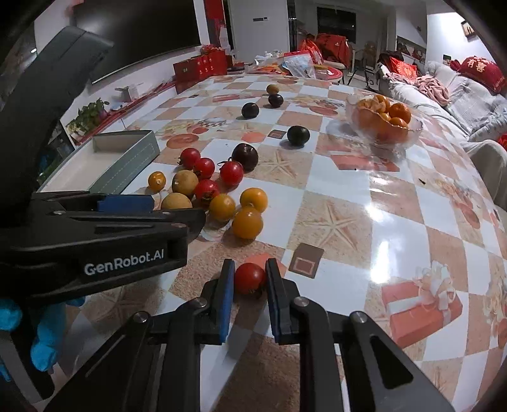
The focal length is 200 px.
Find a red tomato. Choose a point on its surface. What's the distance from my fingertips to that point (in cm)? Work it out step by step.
Where the fingertips would meet: at (250, 270), depth ≈ 12.9 cm
Red tomato: at (249, 278), depth ≈ 10.6 cm
Forward = object depth − fingertip depth = 10.6 − 12.9 = -2.3 cm
Right of the fingertips ≈ -0.1 cm
Down from the fingertips ≈ -0.2 cm
Total distance = √(forward² + right² + down²) = √((-2.3)² + (-0.1)² + (-0.2)²) = 2.3 cm
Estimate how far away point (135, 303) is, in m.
0.12
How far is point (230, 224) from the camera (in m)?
0.15
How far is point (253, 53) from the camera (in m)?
3.20
